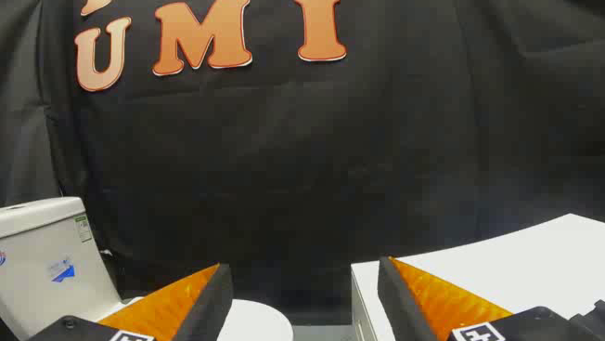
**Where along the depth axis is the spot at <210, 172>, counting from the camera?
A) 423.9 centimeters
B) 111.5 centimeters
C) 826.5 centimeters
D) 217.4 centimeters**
B

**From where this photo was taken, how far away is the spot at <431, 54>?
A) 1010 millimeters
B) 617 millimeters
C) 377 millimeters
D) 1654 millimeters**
A

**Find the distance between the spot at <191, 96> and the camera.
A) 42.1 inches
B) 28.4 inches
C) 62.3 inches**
A

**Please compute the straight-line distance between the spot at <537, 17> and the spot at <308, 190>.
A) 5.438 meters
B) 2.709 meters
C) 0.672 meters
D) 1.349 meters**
D

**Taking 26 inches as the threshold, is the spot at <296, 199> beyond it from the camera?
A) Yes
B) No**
A

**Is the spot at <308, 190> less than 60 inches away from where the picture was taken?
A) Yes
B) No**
A

